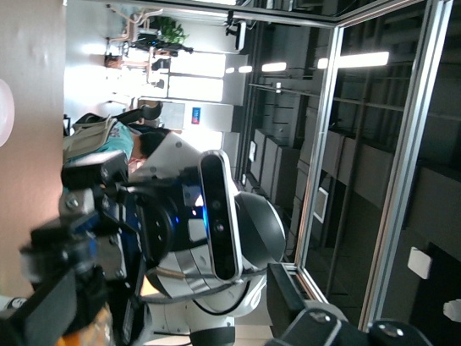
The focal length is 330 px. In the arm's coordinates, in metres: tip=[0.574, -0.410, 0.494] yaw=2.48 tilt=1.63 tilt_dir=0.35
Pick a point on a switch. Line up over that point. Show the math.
Switch: pixel (87, 327)
Where the gripper would land: (42, 264)
Error right in the picture ≈ -0.035 m (measured parallel to the ground, though from here the point appears right of the landing spot)
Error up in the picture ≈ 0.014 m (measured parallel to the ground, though from here the point appears below the landing spot)
Picture right, in the arm's axes = (cos(yaw), sin(yaw)) = (cos(2.48), sin(2.48)) = (-0.789, 0.614)
Picture up, in the arm's axes = (-sin(yaw), cos(yaw)) = (-0.614, -0.789)
Move = error right · picture right + error up · picture up = -0.035 · (-0.789, 0.614) + 0.014 · (-0.614, -0.789) = (0.019, -0.033) m
New position = tip + move = (0.574, -0.410) + (0.019, -0.033) = (0.593, -0.443) m
Length of the move = √(0.019² + (-0.033)²) = 0.038 m
Lined up to begin with (within 0.02 m)? 0.038 ≥ 0.02, so no
